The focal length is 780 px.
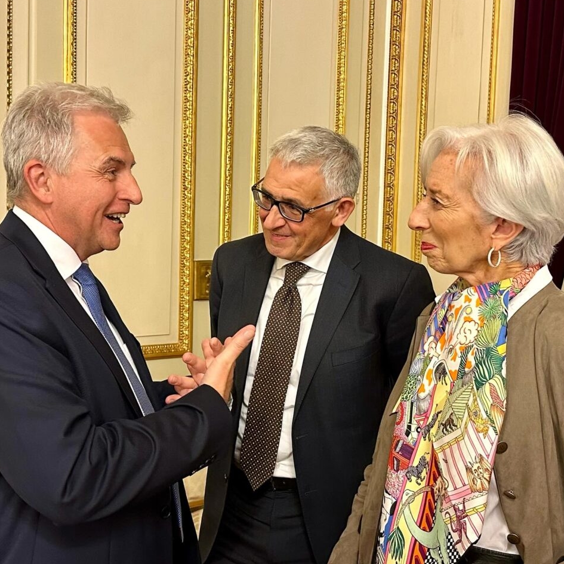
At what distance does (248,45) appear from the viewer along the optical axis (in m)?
3.96

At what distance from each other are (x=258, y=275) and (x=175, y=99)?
1.55 m

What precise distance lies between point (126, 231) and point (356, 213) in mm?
1543

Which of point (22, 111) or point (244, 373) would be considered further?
point (244, 373)

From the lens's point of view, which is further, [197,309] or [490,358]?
[197,309]

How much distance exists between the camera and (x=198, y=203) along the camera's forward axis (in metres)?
3.87

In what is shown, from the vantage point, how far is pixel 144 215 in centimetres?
365

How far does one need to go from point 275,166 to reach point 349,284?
42cm

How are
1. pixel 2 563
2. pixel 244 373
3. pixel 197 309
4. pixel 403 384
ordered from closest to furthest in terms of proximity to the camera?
pixel 2 563
pixel 403 384
pixel 244 373
pixel 197 309

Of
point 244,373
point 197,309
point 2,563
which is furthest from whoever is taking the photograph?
point 197,309

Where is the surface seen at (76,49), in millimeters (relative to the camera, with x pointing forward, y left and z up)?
(3298, 870, 984)

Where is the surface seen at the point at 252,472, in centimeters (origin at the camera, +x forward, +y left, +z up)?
(224, 9, -55)

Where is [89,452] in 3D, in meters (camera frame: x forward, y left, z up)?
(1.43, 0.35, -0.31)

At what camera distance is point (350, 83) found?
14.7 ft

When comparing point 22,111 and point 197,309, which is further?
point 197,309

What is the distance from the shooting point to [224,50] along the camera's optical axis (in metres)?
3.85

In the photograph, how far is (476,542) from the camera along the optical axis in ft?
5.47

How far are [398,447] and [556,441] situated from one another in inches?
15.9

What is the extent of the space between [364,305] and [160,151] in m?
1.69

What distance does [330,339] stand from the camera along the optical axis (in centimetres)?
229

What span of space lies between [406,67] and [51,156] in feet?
11.0

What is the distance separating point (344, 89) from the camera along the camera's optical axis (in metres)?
4.42

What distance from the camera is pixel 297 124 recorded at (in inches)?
167
